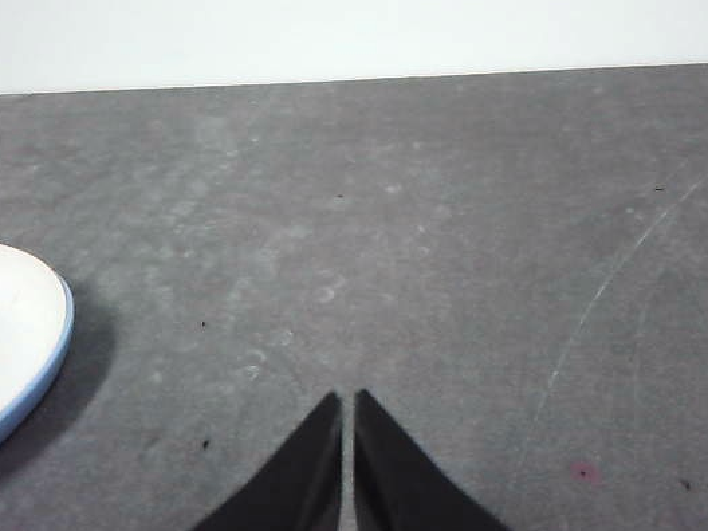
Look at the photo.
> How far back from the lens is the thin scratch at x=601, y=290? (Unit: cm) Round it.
34 centimeters
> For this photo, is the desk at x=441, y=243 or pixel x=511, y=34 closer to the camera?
the desk at x=441, y=243
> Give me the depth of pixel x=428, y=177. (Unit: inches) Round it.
19 inches
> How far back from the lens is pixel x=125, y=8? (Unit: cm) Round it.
68 centimeters
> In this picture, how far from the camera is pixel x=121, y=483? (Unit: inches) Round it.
10 inches
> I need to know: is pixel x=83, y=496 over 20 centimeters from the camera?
yes
